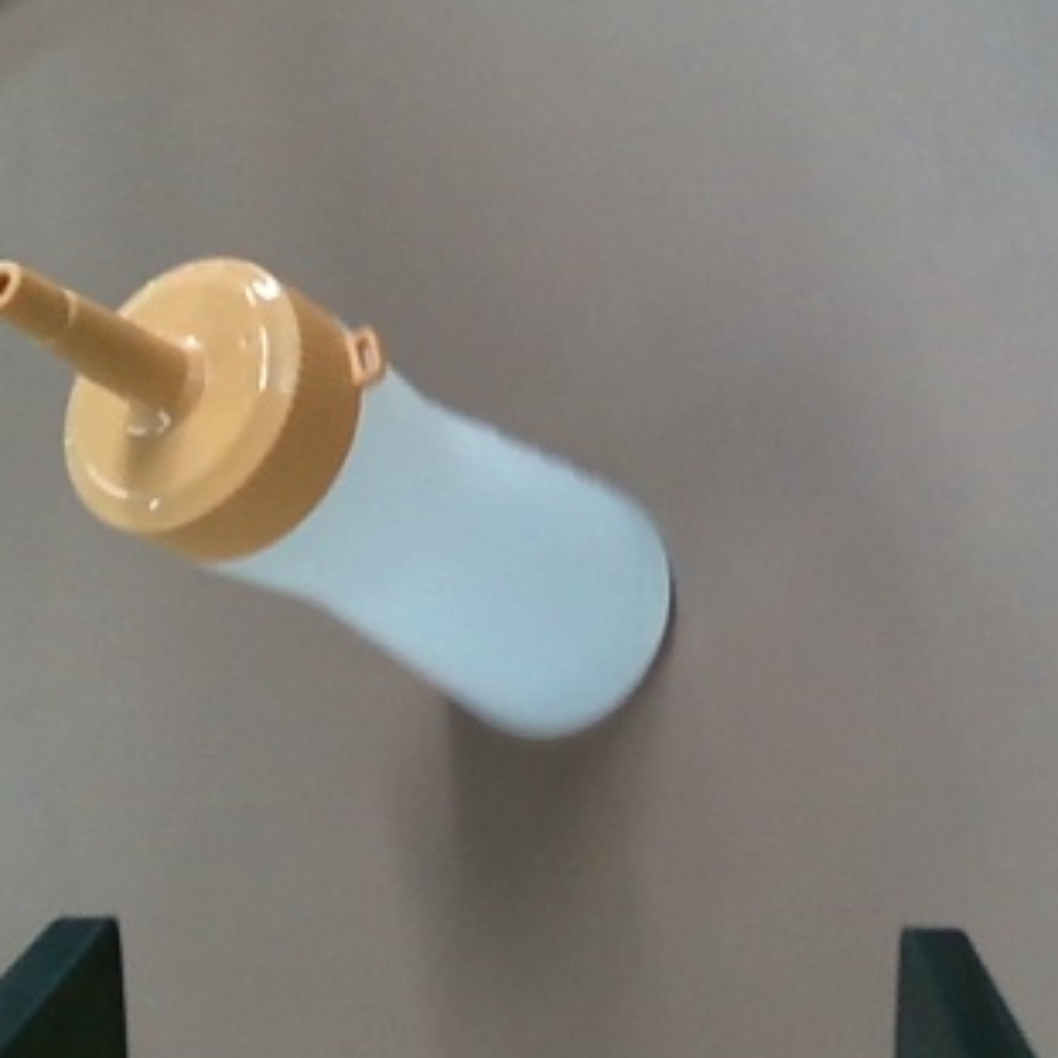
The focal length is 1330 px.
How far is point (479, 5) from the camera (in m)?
0.461
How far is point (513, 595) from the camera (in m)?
0.292
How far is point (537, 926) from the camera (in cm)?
33.9
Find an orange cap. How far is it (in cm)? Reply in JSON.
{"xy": [209, 424], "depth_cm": 22.4}
